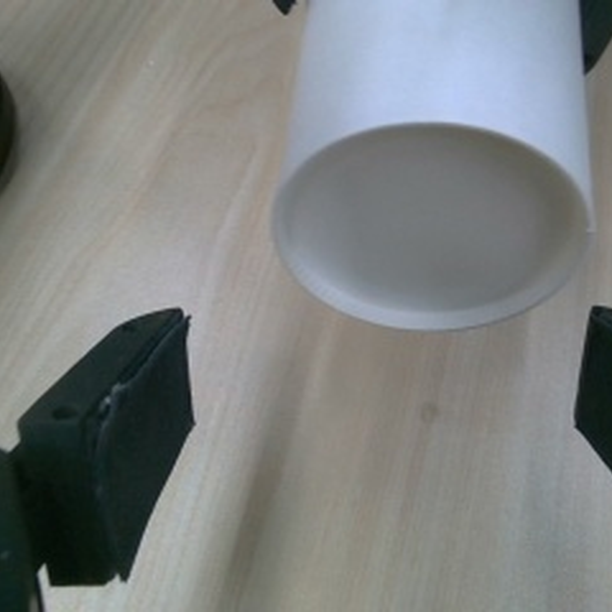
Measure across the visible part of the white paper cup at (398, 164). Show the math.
Real size ≈ 4.8 cm
Edges: (284, 164), (587, 164)
Size in pixels = 587 - 284 = 303 px
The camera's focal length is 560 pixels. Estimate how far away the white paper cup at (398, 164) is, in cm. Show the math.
Depth = focal length × real size / size in pixels = 560 × 4.8 / 303 = 8.9 cm
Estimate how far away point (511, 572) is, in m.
0.153
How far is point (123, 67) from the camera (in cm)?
20.4
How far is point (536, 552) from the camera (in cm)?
15.5
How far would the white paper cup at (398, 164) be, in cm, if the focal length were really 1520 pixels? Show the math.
Depth = focal length × real size / size in pixels = 1520 × 4.8 / 303 = 24.1 cm
